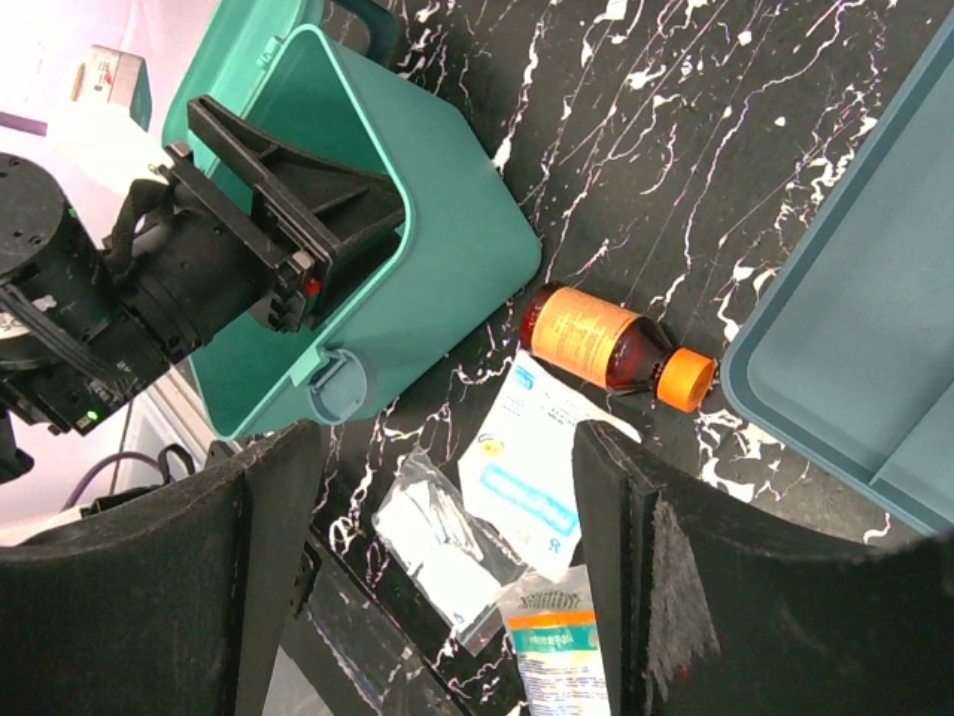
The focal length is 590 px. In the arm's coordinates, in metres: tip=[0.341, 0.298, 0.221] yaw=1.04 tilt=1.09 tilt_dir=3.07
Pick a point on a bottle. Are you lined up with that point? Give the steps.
Bottle: at (611, 346)
Spot straight below the gripper: (686, 408)
Offset right in the picture ≈ -0.031 m
Offset up in the picture ≈ 0.031 m
Picture right, in the arm's axes = (cos(yaw), sin(yaw)) = (cos(1.04), sin(1.04)) = (0.506, 0.862)
Picture up, in the arm's axes = (-sin(yaw), cos(yaw)) = (-0.862, 0.506)
Move = offset right · picture right + offset up · picture up = -0.031 · (0.506, 0.862) + 0.031 · (-0.862, 0.506) = (-0.042, -0.011) m
Goal = tip + move = (0.341, 0.298) + (-0.042, -0.011) = (0.299, 0.287) m
Distance to move = √((-0.042)² + (-0.011)²) = 0.043 m
Lined up (within 0.02 m)? 0.043 ≥ 0.02, so no
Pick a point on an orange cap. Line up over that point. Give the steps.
Orange cap: at (687, 373)
Spot straight below the gripper: (686, 408)
Offset right in the picture ≈ 0.004 m
Offset up in the picture ≈ 0.017 m
Picture right, in the arm's axes = (cos(yaw), sin(yaw)) = (cos(1.04), sin(1.04)) = (0.506, 0.862)
Picture up, in the arm's axes = (-sin(yaw), cos(yaw)) = (-0.862, 0.506)
Move = offset right · picture right + offset up · picture up = 0.004 · (0.506, 0.862) + 0.017 · (-0.862, 0.506) = (-0.013, 0.012) m
Goal = tip + move = (0.341, 0.298) + (-0.013, 0.012) = (0.328, 0.310) m
Distance to move = √((-0.013)² + 0.012²) = 0.018 m
Already lined up (within 0.02 m)? 0.018 < 0.02, so yes
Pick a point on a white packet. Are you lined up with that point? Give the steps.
White packet: at (515, 469)
Spot straight below the gripper: (686, 408)
Offset right in the picture ≈ -0.109 m
Offset up in the picture ≈ -0.040 m
Picture right, in the arm's axes = (cos(yaw), sin(yaw)) = (cos(1.04), sin(1.04)) = (0.506, 0.862)
Picture up, in the arm's axes = (-sin(yaw), cos(yaw)) = (-0.862, 0.506)
Move = offset right · picture right + offset up · picture up = -0.109 · (0.506, 0.862) + (-0.040) · (-0.862, 0.506) = (-0.021, -0.114) m
Goal = tip + move = (0.341, 0.298) + (-0.021, -0.114) = (0.320, 0.184) m
Distance to move = √((-0.021)² + (-0.114)²) = 0.116 m
Lined up (within 0.02 m)? 0.116 ≥ 0.02, so no
